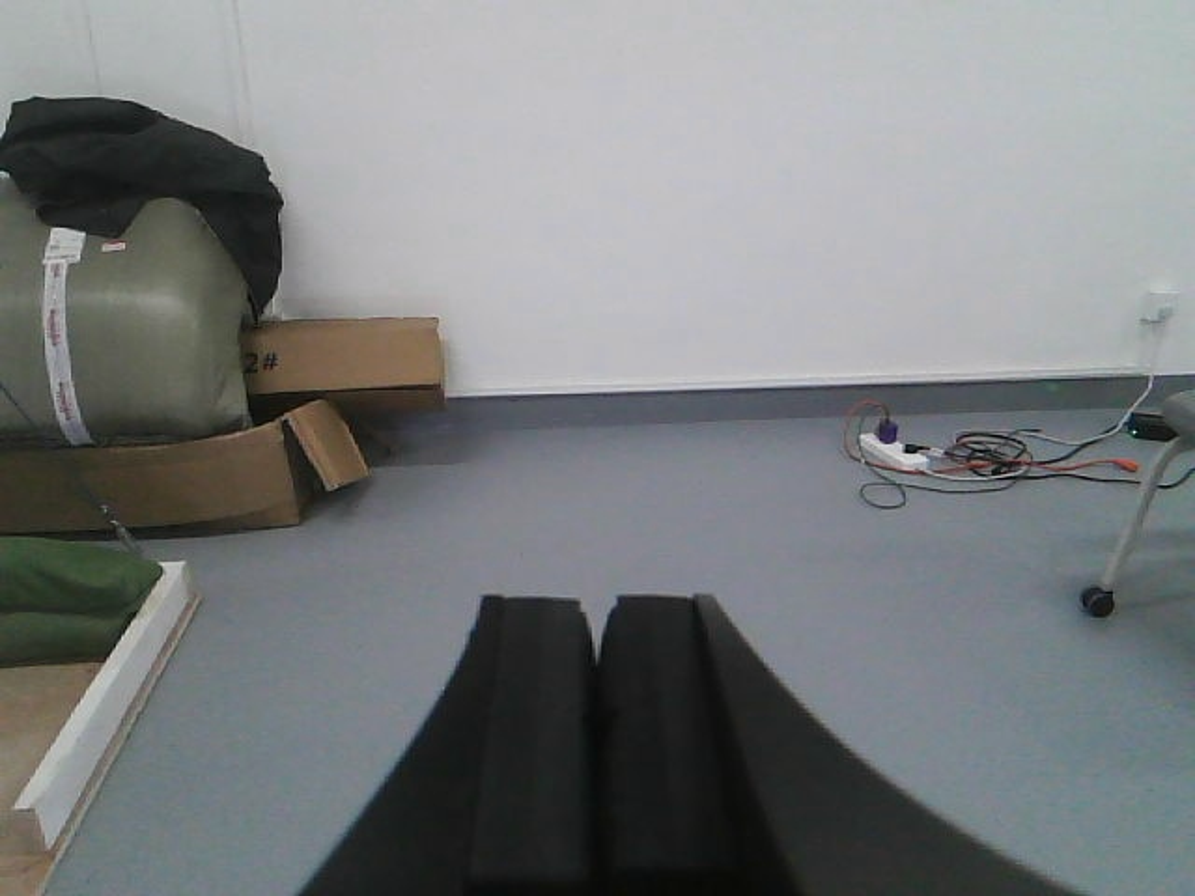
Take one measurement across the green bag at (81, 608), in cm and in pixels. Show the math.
Physical size ≈ 19.7 cm
Edge pixels: (81, 544), (81, 659)
Size in the image = 659 - 544 = 115 px
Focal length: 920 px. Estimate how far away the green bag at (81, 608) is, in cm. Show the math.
Depth = focal length · physical size / size in the image = 920 · 19.7 / 115 = 157.6 cm
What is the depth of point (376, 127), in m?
2.319
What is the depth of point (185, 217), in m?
2.080
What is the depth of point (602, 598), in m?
1.767
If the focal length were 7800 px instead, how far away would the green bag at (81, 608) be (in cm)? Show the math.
Depth = focal length · physical size / size in the image = 7800 · 19.7 / 115 = 1336.2 cm
